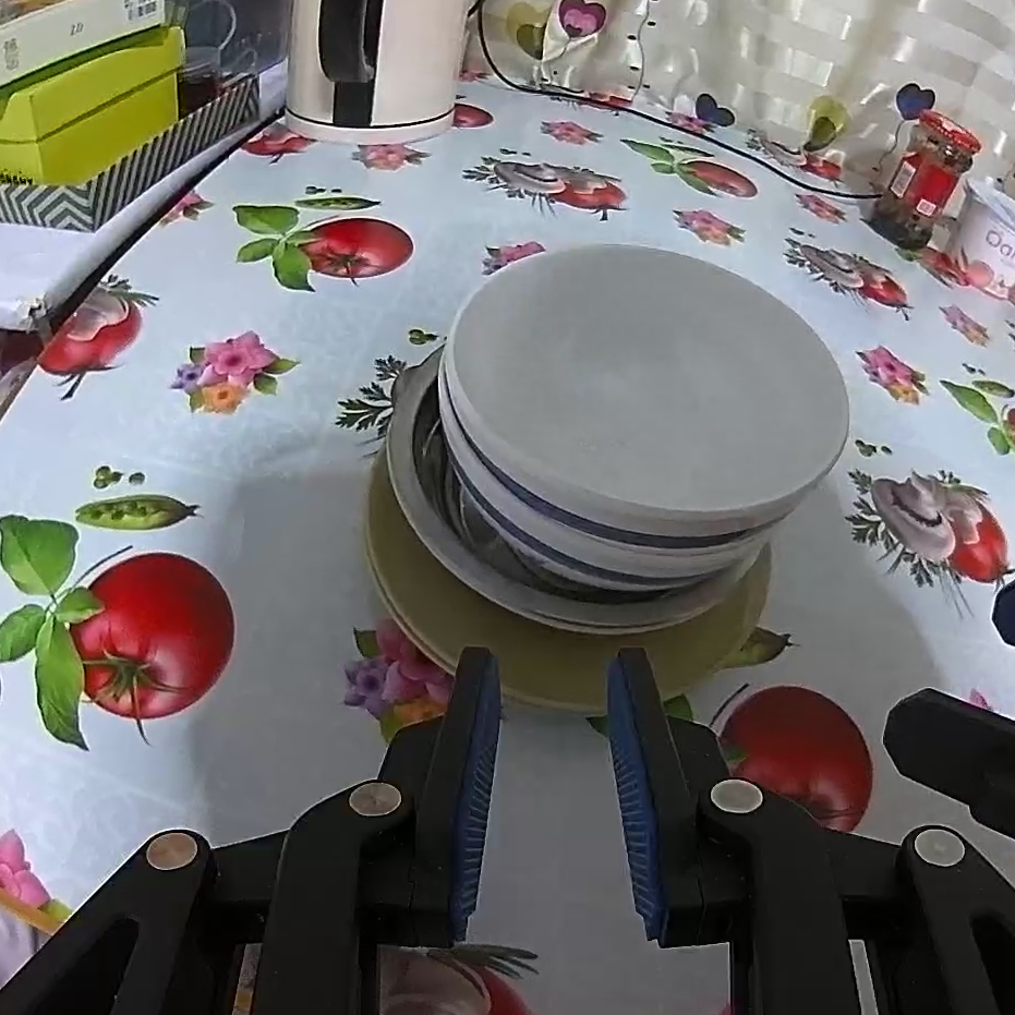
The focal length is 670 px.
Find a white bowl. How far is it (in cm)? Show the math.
Location: (633, 385)
Opposite edges: (451, 329), (841, 453)
Size in pixels = √((841 - 451)² + (453 - 329)²) = 409 px
True size ≈ 10.7 cm
Distance = focal length × true size / size in pixels = 670 × 10.7 / 409 = 17.5 cm
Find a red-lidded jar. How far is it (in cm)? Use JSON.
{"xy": [923, 183], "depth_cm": 49.9}
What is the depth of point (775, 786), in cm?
22.2
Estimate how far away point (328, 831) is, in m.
0.07
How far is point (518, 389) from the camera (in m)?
0.16
